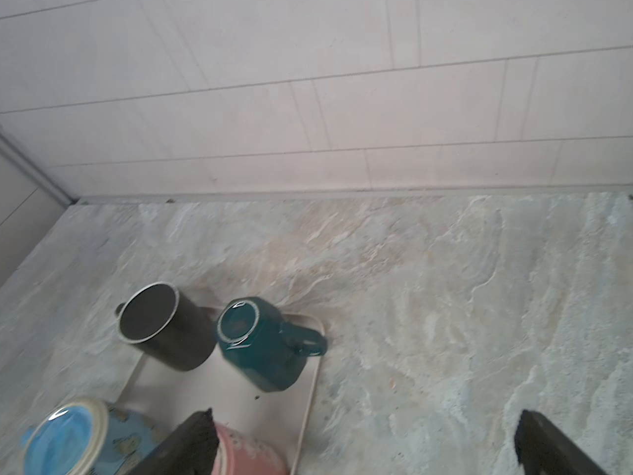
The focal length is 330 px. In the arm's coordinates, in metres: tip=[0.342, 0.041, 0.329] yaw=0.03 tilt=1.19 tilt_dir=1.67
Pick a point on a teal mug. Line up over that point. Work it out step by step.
Teal mug: at (267, 347)
Going straight down, the gripper lands: below the image
Error right in the image ≈ -0.145 m
Error up in the image ≈ 0.137 m
Image right, in the arm's axes = (cos(yaw), sin(yaw)) = (cos(0.03), sin(0.03)) = (1.000, 0.030)
Image up, in the arm's axes = (-sin(yaw), cos(yaw)) = (-0.030, 1.000)
Move = error right · image right + error up · image up = -0.145 · (1.000, 0.030) + 0.137 · (-0.030, 1.000) = (-0.149, 0.133) m
Target = tip + move = (0.342, 0.041) + (-0.149, 0.133) = (0.193, 0.174) m
Length of the move = √((-0.149)² + 0.133²) = 0.200 m
Lined up already (within 0.02 m)? 0.200 ≥ 0.02, so no
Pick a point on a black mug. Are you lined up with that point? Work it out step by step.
Black mug: at (165, 324)
Going straight down, the gripper lands: below the image
Error right in the image ≈ -0.279 m
Error up in the image ≈ 0.173 m
Image right, in the arm's axes = (cos(yaw), sin(yaw)) = (cos(0.03), sin(0.03)) = (1.000, 0.030)
Image up, in the arm's axes = (-sin(yaw), cos(yaw)) = (-0.030, 1.000)
Move = error right · image right + error up · image up = -0.279 · (1.000, 0.030) + 0.173 · (-0.030, 1.000) = (-0.284, 0.165) m
Target = tip + move = (0.342, 0.041) + (-0.284, 0.165) = (0.058, 0.206) m
Length of the move = √((-0.284)² + 0.165²) = 0.328 m
Lined up (within 0.02 m)? 0.328 ≥ 0.02, so no
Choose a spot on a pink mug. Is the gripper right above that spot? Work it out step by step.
Pink mug: at (250, 472)
Going straight down, the gripper lands: below the image
Error right in the image ≈ -0.142 m
Error up in the image ≈ 0.027 m
Image right, in the arm's axes = (cos(yaw), sin(yaw)) = (cos(0.03), sin(0.03)) = (1.000, 0.030)
Image up, in the arm's axes = (-sin(yaw), cos(yaw)) = (-0.030, 1.000)
Move = error right · image right + error up · image up = -0.142 · (1.000, 0.030) + 0.027 · (-0.030, 1.000) = (-0.143, 0.023) m
Target = tip + move = (0.342, 0.041) + (-0.143, 0.023) = (0.199, 0.064) m
Length of the move = √((-0.143)² + 0.023²) = 0.145 m
Lined up (within 0.02 m)? 0.145 ≥ 0.02, so no
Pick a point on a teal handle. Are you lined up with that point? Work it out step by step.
Teal handle: at (303, 338)
Going straight down, the gripper lands: below the image
Error right in the image ≈ -0.117 m
Error up in the image ≈ 0.161 m
Image right, in the arm's axes = (cos(yaw), sin(yaw)) = (cos(0.03), sin(0.03)) = (1.000, 0.030)
Image up, in the arm's axes = (-sin(yaw), cos(yaw)) = (-0.030, 1.000)
Move = error right · image right + error up · image up = -0.117 · (1.000, 0.030) + 0.161 · (-0.030, 1.000) = (-0.122, 0.157) m
Target = tip + move = (0.342, 0.041) + (-0.122, 0.157) = (0.220, 0.198) m
Length of the move = √((-0.122)² + 0.157²) = 0.199 m
Lined up (within 0.02 m)? 0.199 ≥ 0.02, so no
